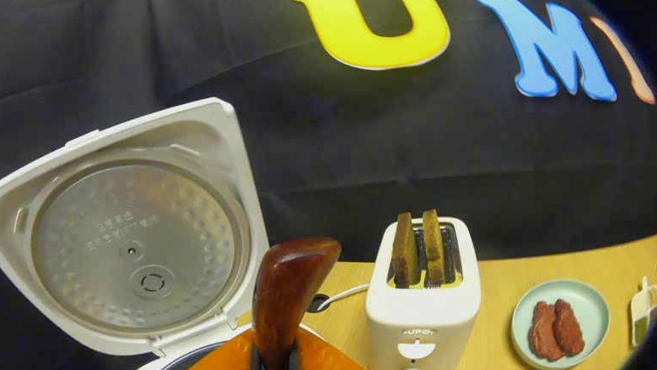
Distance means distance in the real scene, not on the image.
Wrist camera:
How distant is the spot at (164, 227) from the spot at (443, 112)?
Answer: 53 cm
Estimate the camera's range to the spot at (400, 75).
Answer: 51 cm
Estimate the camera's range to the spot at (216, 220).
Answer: 20 cm
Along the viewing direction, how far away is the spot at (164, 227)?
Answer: 17 cm
